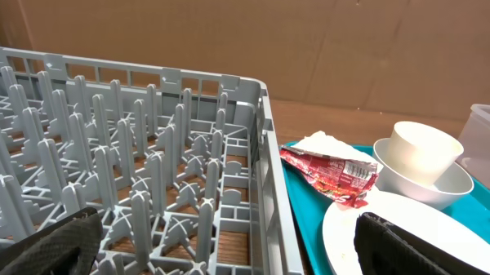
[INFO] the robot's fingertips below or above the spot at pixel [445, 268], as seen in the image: above
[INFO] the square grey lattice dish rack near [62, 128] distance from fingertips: 14.2 in
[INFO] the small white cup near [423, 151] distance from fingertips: 12.4 in
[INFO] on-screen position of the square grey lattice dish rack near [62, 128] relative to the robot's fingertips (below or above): above
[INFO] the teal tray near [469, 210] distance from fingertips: 16.8 in
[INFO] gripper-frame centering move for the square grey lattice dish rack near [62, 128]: left: 9.2 in, then down: 3.5 in
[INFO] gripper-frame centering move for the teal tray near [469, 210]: right: 12.9 in, then down: 7.3 in
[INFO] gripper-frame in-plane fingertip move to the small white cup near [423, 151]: right: 9.1 in, then down: 3.5 in
